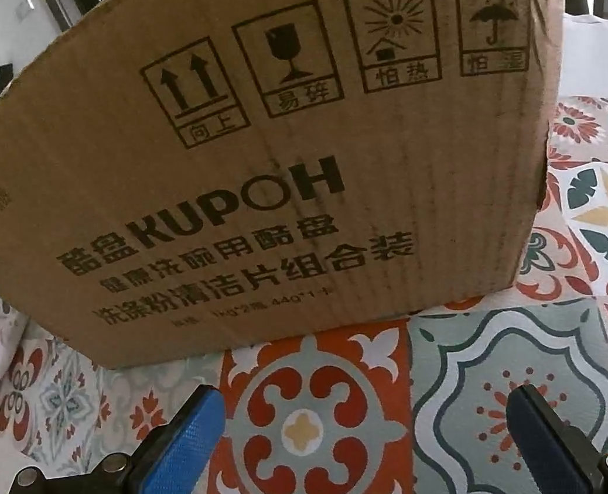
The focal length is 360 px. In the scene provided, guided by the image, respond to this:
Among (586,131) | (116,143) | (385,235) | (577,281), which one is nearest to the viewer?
(116,143)

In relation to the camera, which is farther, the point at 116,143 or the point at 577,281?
the point at 577,281

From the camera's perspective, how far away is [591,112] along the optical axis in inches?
7.96

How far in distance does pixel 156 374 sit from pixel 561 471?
0.19m

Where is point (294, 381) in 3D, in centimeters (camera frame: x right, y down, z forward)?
(-0.5, 6.0, 15.3)

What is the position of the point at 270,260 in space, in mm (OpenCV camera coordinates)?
(-11, 4, 115)

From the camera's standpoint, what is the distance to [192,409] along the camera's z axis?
0.313 ft

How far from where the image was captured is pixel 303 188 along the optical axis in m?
0.09

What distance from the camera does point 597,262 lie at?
0.13 meters

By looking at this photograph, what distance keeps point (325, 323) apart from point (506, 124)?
10.9cm

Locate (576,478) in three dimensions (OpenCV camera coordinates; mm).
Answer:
(57, 50, 49)

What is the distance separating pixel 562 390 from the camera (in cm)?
10.8

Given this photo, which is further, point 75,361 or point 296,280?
point 75,361

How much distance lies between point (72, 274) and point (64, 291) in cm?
1.5

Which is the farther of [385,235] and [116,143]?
[385,235]

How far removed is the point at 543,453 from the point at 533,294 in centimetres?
8.9

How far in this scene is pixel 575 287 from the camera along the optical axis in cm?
13.1

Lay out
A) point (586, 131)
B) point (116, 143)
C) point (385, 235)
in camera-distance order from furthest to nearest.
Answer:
1. point (586, 131)
2. point (385, 235)
3. point (116, 143)

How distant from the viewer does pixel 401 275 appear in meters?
0.13

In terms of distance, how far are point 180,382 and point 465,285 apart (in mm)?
148

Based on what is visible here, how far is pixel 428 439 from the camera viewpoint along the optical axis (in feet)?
0.39

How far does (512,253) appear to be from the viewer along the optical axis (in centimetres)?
11.7

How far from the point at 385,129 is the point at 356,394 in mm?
108
